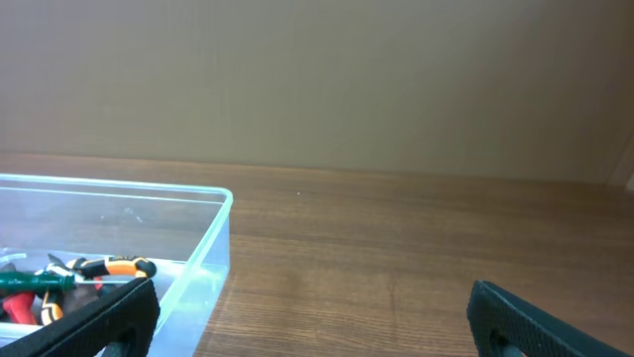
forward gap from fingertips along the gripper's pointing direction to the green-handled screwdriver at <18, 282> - 15 centimeters
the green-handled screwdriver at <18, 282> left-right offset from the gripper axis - 27 centimeters to the left
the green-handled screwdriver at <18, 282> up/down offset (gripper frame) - 14 centimeters down
